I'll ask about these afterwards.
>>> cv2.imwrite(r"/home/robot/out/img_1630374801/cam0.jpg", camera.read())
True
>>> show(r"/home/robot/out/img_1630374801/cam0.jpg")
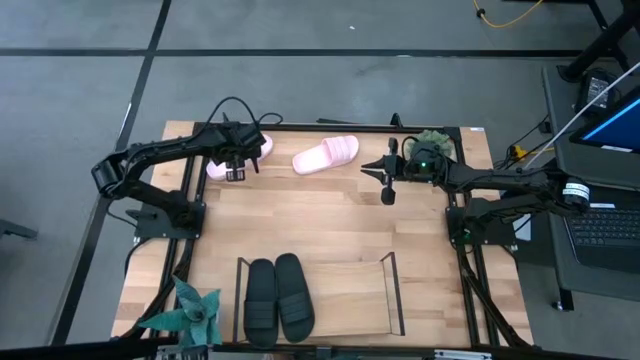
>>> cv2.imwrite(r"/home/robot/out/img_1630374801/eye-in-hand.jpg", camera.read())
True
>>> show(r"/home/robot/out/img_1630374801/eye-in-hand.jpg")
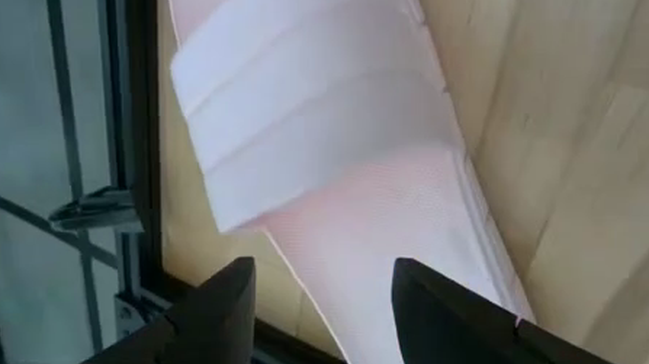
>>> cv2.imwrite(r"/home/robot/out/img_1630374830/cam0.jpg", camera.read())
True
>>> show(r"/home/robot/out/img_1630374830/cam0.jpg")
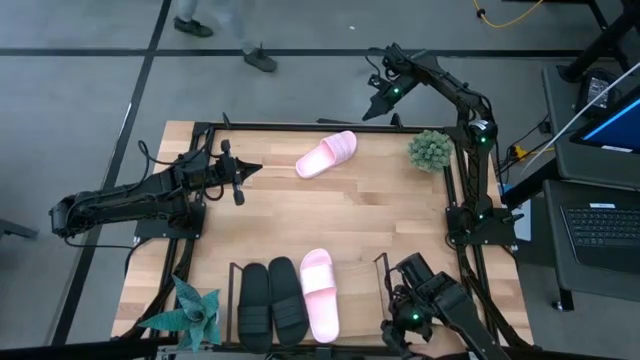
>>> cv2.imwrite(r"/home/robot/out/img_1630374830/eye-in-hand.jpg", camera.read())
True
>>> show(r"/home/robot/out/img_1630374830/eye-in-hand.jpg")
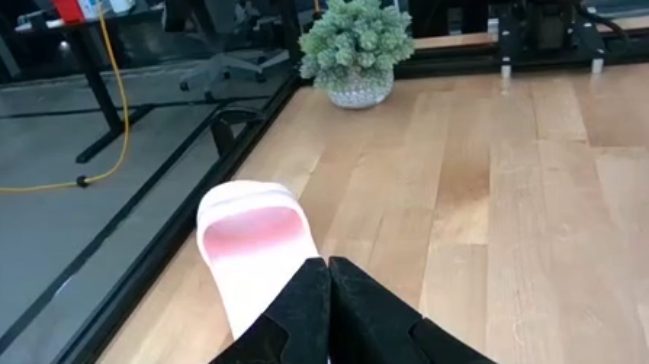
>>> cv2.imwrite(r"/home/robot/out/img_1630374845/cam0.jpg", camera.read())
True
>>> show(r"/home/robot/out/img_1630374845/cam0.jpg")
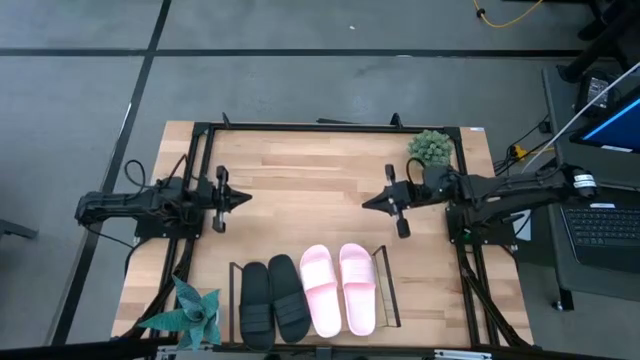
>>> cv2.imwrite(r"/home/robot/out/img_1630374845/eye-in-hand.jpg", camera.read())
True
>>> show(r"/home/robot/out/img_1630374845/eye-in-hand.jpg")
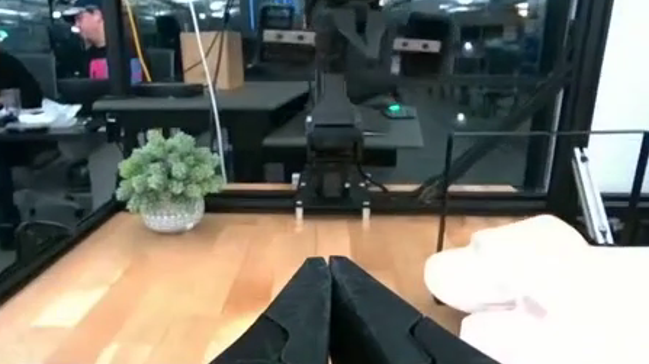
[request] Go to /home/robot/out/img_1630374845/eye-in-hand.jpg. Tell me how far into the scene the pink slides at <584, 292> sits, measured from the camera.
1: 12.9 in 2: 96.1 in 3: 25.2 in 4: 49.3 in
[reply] 1
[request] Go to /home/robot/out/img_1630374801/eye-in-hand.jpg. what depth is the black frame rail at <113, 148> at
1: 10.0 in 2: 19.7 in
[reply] 1
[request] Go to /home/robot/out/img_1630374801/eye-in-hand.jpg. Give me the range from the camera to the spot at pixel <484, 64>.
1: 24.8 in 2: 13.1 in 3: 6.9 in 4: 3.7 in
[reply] 3
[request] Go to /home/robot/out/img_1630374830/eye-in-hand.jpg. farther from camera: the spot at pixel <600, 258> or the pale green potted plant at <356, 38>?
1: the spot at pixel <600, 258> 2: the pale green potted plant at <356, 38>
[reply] 2
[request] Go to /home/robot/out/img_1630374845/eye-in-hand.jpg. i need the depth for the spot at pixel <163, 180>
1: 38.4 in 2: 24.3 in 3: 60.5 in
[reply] 2
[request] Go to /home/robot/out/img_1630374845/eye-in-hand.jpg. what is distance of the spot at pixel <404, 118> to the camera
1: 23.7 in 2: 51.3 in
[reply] 2
